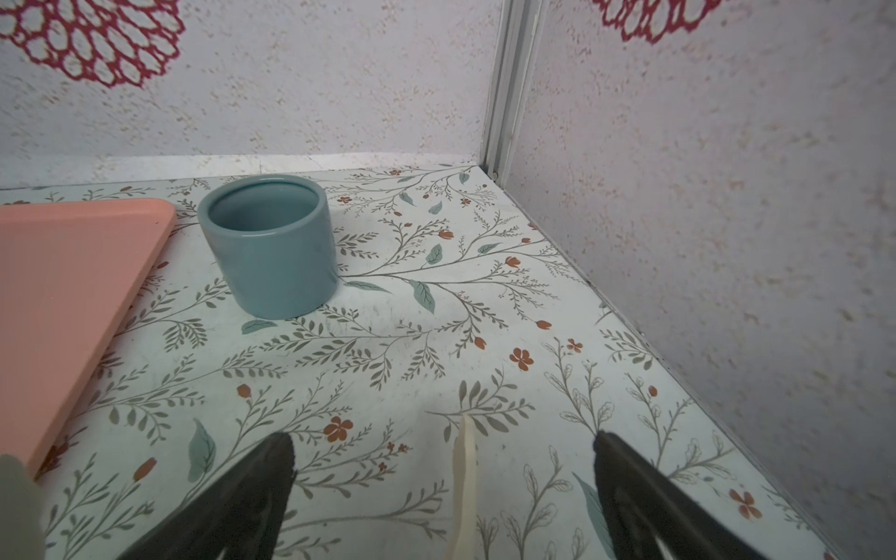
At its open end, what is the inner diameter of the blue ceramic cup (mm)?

68

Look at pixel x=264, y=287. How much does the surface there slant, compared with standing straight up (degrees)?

4

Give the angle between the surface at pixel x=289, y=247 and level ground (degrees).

89

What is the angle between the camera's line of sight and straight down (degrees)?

49

